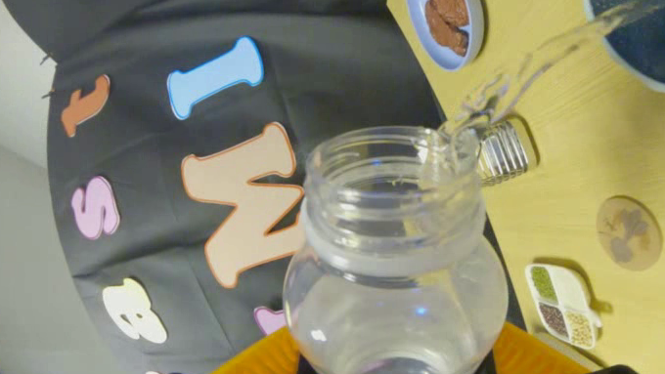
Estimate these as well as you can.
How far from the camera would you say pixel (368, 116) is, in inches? 26.6 inches
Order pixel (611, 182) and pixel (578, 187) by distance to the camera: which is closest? pixel (611, 182)
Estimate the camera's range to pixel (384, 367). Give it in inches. 3.0 inches
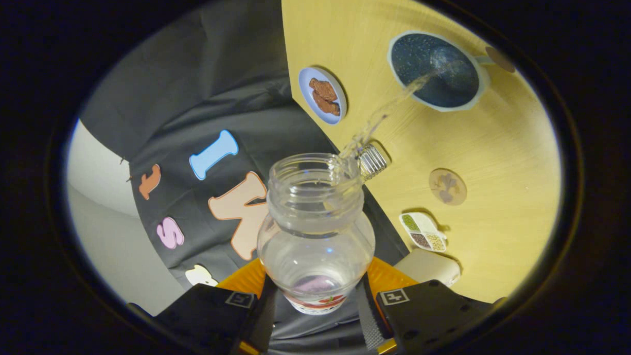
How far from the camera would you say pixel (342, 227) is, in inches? 3.0 inches
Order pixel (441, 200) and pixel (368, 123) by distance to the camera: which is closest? pixel (441, 200)
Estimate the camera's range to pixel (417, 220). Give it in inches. 13.3 inches
